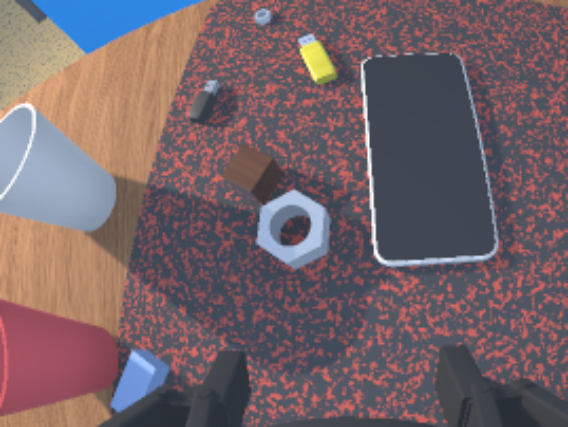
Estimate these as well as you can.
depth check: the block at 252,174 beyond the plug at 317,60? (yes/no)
No
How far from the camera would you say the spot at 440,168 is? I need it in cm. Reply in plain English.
Estimated at 21.7 cm.
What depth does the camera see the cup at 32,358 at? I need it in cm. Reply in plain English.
Looks like 16.8 cm.
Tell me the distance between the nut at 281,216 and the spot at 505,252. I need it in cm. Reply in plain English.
Close to 13.8 cm.
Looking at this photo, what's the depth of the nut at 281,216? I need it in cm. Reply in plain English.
The camera is 23.4 cm from the nut at 281,216.
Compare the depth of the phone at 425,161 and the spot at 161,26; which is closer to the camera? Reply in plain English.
I'd say the phone at 425,161.
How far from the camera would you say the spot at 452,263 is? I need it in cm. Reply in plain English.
The depth is 20.5 cm.
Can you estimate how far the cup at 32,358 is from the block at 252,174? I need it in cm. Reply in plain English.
~16.7 cm
